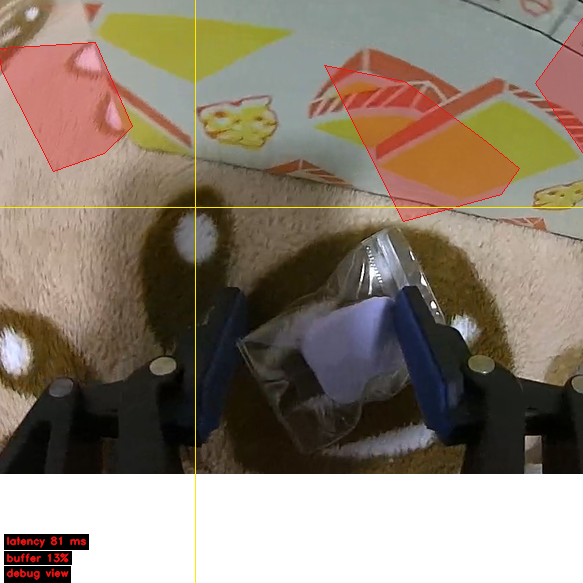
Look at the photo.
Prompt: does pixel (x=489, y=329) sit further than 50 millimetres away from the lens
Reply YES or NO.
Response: YES

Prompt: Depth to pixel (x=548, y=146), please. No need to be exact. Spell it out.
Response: ninety-one millimetres

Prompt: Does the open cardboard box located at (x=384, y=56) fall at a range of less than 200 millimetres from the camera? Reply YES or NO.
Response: YES

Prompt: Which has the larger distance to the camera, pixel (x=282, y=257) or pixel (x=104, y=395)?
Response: pixel (x=282, y=257)

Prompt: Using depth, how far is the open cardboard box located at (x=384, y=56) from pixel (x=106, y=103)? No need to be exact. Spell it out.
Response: one hundred thirty-three millimetres

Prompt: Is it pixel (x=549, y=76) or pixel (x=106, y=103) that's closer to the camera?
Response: pixel (x=549, y=76)

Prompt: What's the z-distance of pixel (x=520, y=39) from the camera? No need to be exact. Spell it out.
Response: sixty-one millimetres

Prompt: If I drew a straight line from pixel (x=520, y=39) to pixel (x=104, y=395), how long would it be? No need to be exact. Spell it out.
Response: one hundred twenty-nine millimetres

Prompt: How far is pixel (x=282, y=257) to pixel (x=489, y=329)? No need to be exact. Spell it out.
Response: eighty-nine millimetres

